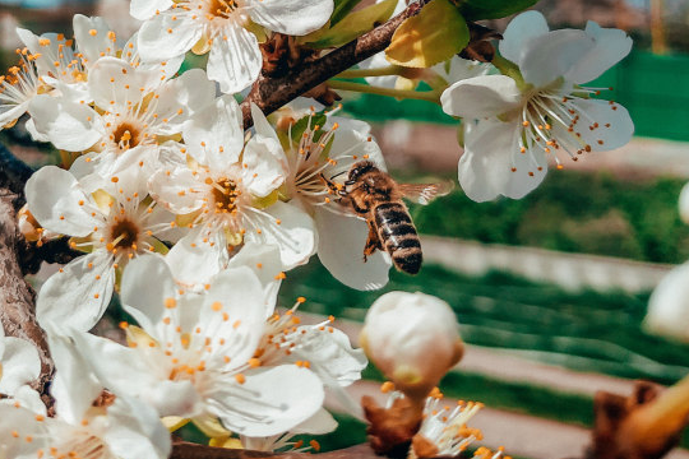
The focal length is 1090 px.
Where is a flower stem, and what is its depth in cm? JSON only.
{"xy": [384, 91], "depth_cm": 13.2}
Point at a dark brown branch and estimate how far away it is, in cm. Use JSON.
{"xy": [322, 68], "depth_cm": 12.8}
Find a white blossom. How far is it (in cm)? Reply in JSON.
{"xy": [203, 355], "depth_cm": 11.0}
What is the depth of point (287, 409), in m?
0.106
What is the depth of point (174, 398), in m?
0.100
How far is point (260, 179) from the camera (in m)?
0.125
